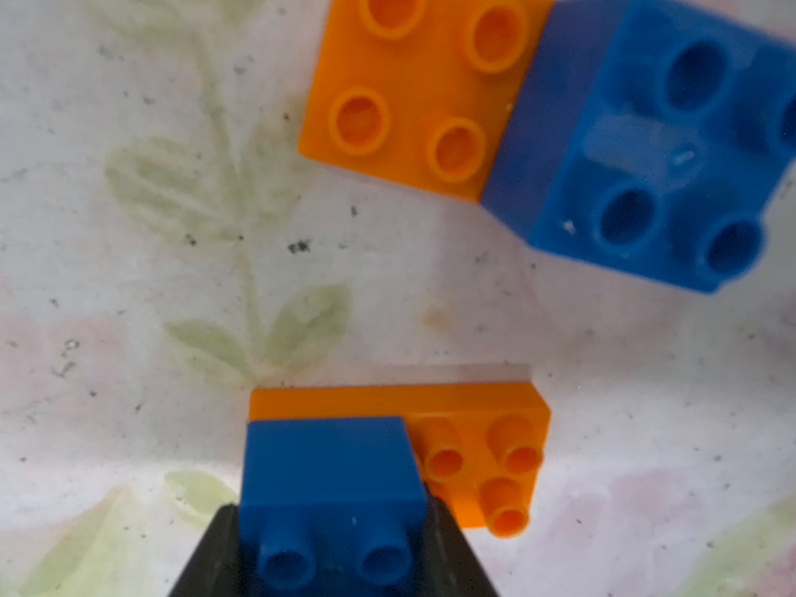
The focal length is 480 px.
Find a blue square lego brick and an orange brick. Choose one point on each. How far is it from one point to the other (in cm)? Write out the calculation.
Blue square lego brick: at (669, 110), depth ≈ 5.6 cm
Orange brick: at (430, 38), depth ≈ 7.2 cm
Difference across the image ≈ 2.8 cm
Depth difference = 7.2 − 5.6 = 1.6 cm
Distance = √(difference across the image² + depth difference²) = √(2.8² + 1.6²) = 3.2 cm
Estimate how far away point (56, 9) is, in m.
0.076
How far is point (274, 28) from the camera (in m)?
0.080
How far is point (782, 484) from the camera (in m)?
0.129
